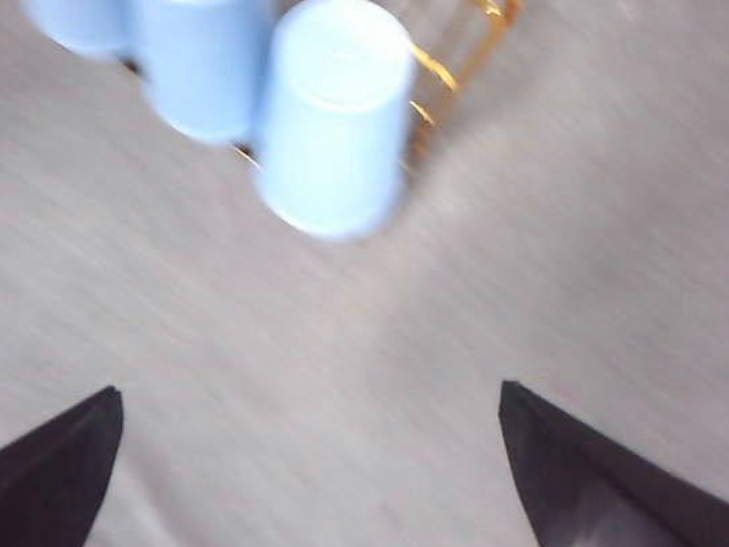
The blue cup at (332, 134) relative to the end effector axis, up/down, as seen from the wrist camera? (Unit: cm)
up: 2.7
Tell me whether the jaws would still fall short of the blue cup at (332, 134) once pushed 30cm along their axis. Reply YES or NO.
NO
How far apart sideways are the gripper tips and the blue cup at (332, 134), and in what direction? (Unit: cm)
right: 0.8
